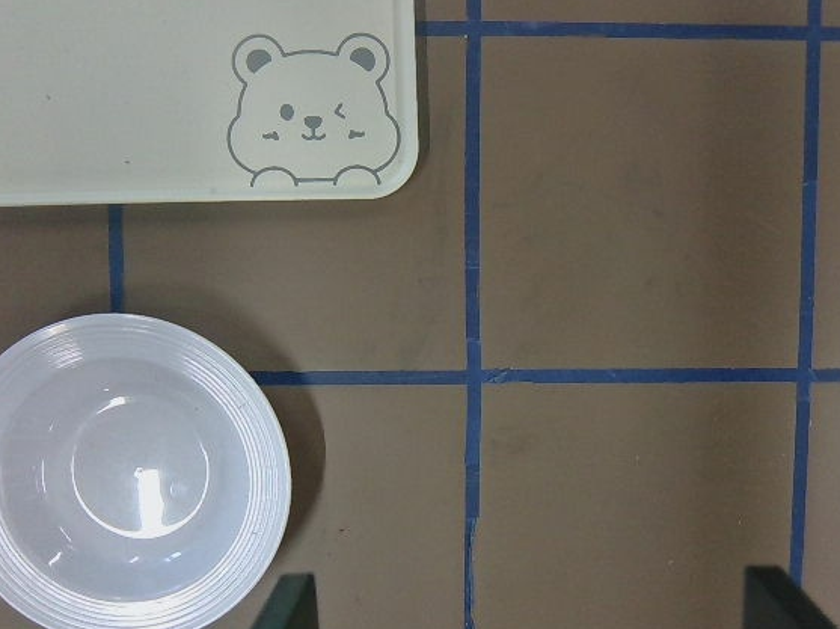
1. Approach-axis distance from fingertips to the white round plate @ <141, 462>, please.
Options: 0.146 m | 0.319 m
0.319 m
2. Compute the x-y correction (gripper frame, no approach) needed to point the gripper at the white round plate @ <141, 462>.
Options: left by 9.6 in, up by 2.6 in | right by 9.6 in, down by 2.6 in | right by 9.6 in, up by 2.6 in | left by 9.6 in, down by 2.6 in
left by 9.6 in, down by 2.6 in
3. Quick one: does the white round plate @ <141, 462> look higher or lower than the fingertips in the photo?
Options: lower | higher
higher
